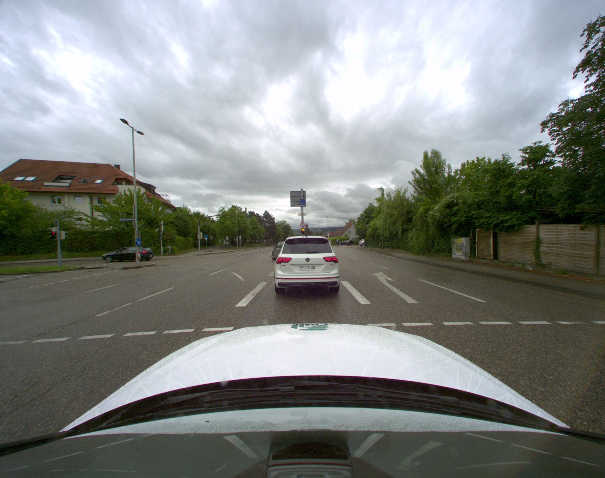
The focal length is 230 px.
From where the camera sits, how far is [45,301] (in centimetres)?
697

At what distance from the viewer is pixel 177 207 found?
47.1 meters

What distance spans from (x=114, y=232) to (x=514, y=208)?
122 feet

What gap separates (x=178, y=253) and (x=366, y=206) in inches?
1264

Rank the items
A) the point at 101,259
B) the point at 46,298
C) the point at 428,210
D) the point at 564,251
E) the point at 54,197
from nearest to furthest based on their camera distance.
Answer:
1. the point at 46,298
2. the point at 564,251
3. the point at 428,210
4. the point at 101,259
5. the point at 54,197

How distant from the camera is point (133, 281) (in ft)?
33.1

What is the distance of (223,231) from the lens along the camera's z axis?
52.7 m

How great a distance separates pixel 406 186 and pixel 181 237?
112ft

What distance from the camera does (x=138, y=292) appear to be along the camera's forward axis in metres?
7.52

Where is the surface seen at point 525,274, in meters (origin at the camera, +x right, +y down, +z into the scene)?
(8.54, 1.40, 8.82)

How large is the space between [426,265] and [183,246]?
38862 millimetres

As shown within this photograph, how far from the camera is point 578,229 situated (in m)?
8.37

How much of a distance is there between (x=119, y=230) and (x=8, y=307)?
2580cm

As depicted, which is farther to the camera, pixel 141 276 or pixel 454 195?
pixel 454 195

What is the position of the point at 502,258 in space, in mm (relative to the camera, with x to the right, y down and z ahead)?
(9955, 1067, 11494)

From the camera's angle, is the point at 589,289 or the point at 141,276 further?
the point at 141,276

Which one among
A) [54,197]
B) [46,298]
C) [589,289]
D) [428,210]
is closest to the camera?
[589,289]

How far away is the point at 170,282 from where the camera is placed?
30.1 feet

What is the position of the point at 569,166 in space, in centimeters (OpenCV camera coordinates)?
(916, -245, 790)

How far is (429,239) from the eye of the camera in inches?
668

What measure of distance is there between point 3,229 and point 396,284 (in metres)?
39.7

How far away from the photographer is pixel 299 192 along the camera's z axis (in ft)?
95.5

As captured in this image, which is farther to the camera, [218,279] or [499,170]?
[499,170]
